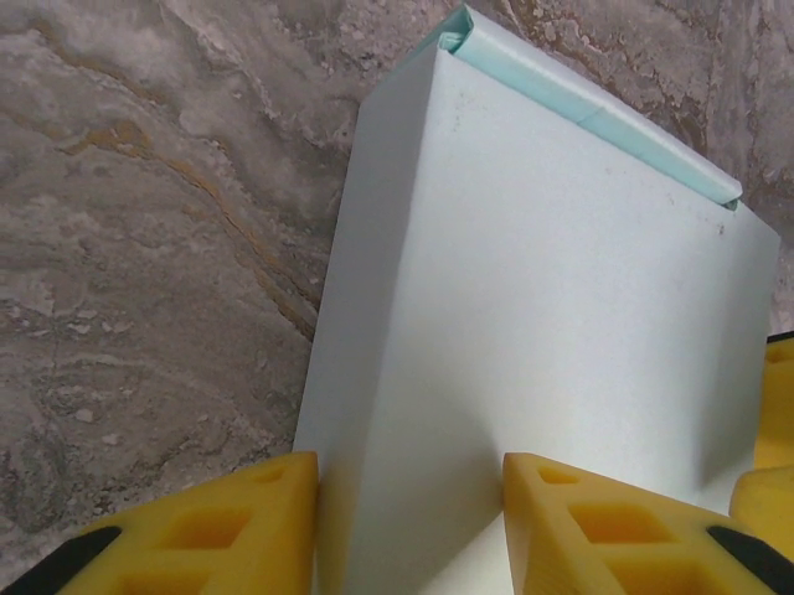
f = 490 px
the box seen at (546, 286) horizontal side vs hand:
Right.
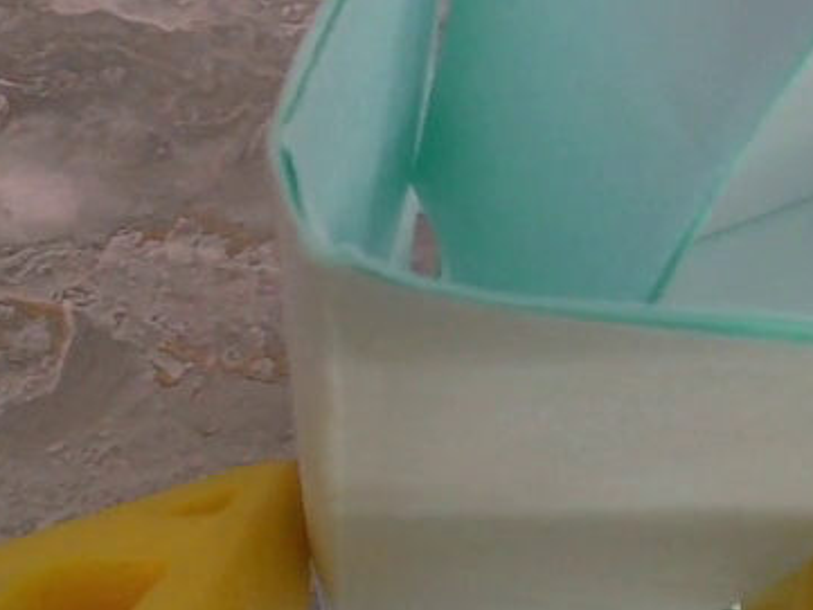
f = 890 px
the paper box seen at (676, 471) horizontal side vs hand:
Right.
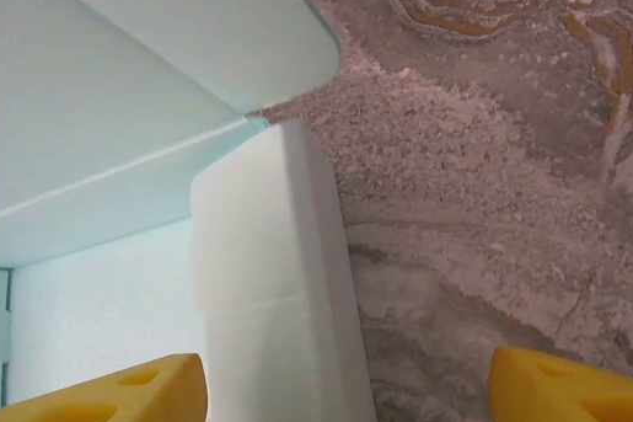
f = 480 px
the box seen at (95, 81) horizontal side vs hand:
Left.
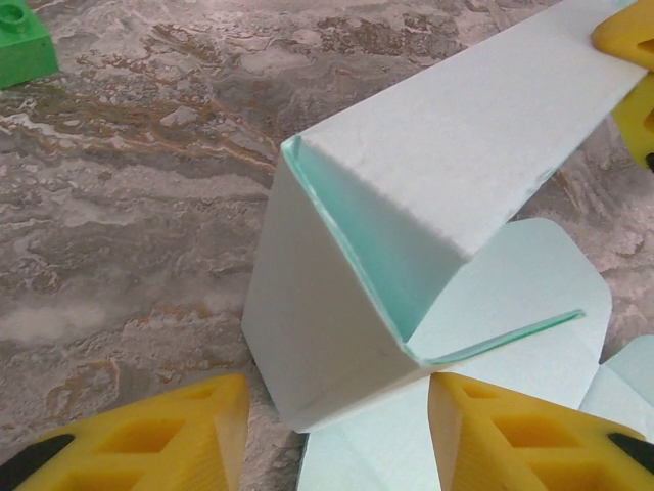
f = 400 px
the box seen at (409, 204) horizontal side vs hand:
Right.
